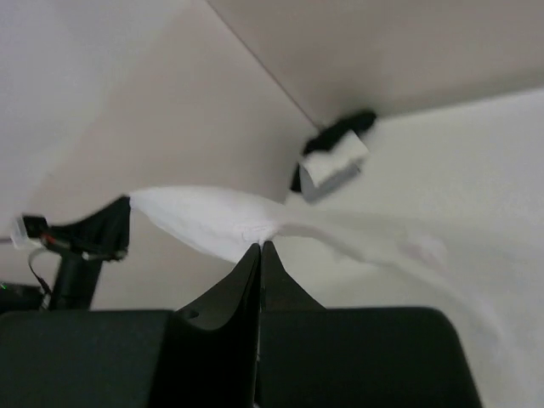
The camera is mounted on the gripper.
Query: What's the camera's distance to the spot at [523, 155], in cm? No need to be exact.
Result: 60 cm
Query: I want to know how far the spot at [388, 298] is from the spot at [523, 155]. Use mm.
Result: 357 mm
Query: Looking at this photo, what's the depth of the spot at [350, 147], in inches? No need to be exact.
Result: 36 in
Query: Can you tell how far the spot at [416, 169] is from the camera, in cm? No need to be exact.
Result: 75 cm
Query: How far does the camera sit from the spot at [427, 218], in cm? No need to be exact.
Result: 66 cm
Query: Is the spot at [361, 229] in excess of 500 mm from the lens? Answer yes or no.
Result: yes
